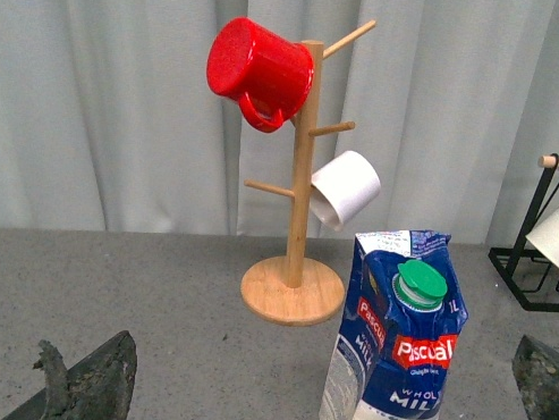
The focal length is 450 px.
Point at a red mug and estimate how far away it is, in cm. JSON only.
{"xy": [261, 70], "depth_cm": 37.2}
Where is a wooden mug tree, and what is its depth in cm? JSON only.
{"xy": [291, 290], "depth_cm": 56.1}
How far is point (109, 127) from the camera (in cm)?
60.1
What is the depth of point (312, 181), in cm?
49.7
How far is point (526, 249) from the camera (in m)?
0.669
